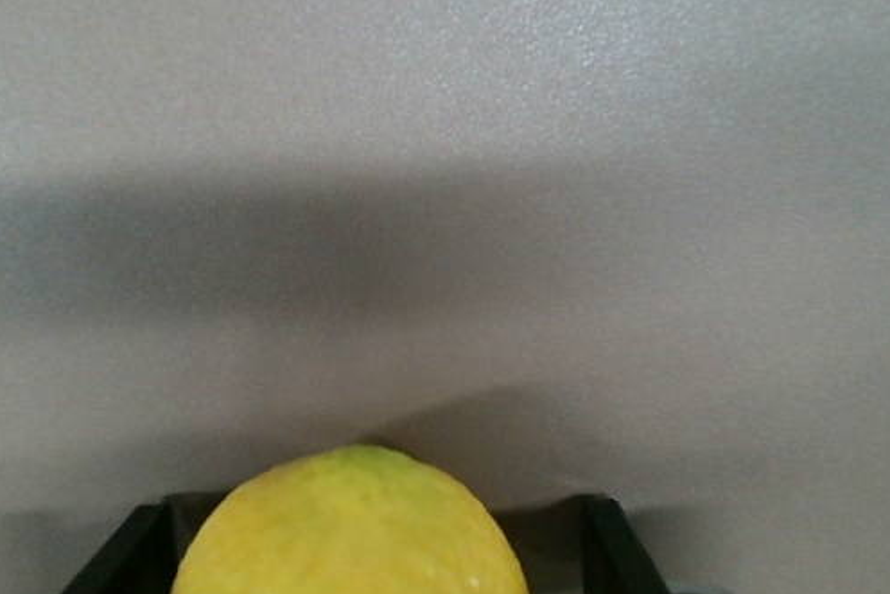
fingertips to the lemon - 5.8 cm
